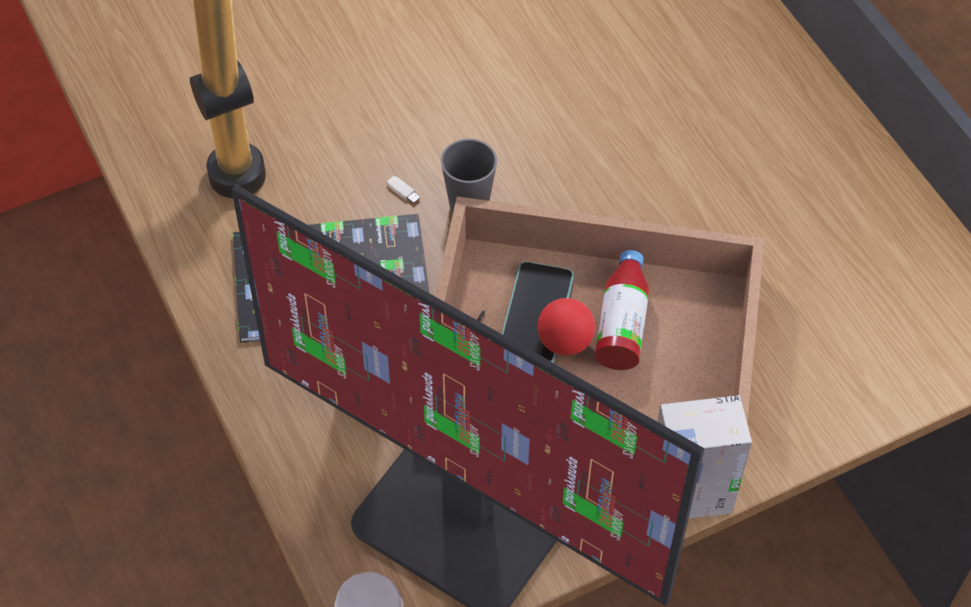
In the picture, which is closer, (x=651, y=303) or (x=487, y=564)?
(x=487, y=564)

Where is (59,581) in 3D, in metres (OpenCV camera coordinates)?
(-0.718, 0.469, 2.883)

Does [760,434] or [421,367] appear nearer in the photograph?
[421,367]

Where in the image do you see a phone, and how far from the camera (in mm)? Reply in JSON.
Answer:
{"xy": [532, 301], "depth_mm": 2209}

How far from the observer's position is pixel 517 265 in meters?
2.251

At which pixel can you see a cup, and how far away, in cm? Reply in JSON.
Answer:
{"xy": [468, 170], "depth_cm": 228.6}

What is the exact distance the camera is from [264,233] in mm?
1777

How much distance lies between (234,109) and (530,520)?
673mm

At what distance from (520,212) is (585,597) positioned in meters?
0.910

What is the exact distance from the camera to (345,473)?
6.823 ft

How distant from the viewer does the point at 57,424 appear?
10.016 ft

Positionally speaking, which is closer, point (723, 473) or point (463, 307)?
point (723, 473)

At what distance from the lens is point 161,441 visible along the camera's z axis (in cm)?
303.4

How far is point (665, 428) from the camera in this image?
1595 mm

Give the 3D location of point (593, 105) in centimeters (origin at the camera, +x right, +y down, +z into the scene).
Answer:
(15.2, -28.0, 241.0)

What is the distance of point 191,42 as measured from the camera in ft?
8.108

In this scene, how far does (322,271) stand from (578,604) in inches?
49.98

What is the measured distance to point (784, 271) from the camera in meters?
2.252

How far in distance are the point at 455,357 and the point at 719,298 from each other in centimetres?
60.1
